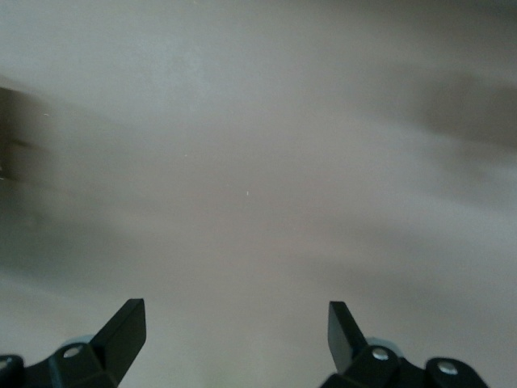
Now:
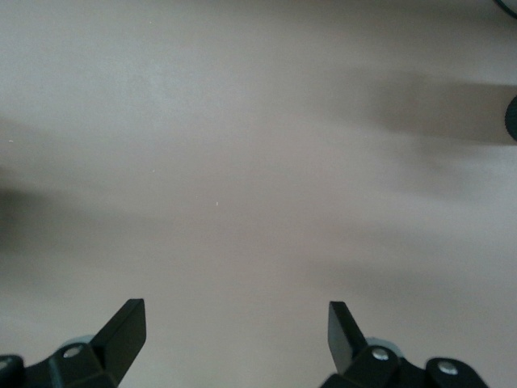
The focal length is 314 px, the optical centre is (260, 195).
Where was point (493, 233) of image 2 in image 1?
out of view
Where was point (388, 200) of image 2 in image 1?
[422, 203]
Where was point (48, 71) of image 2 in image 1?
[87, 46]
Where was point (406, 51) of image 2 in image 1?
[459, 49]
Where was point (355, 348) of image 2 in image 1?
on the gripper
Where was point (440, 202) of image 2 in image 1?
[477, 209]
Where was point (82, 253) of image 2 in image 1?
[109, 231]
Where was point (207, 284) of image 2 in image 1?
[230, 272]
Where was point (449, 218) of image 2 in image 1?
[484, 227]
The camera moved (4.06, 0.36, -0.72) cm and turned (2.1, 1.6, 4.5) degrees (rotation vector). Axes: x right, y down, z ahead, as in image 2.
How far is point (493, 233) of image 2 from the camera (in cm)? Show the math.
Same point in image 1: out of view, so can't triangulate
Depth by eye ≈ 54.5 cm
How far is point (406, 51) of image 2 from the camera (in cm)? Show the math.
Same point in image 1: (459, 49)
Lens distortion: small
Without the rotation = (459, 49) rotated by (-2.1, -1.6, -4.5) degrees = (433, 51)
Parallax in x = 433 − 406 = 27 px
Pixels from centre = 433 − 260 = 173 px
Depth = (focal length × move right − pixels from centre × move ahead) / parallax = (314 × 4.06 − 173 × (-0.72)) / 27 = (1274.84 − (-124.56)) / 27 = 1399.4 / 27 = 51.8 cm
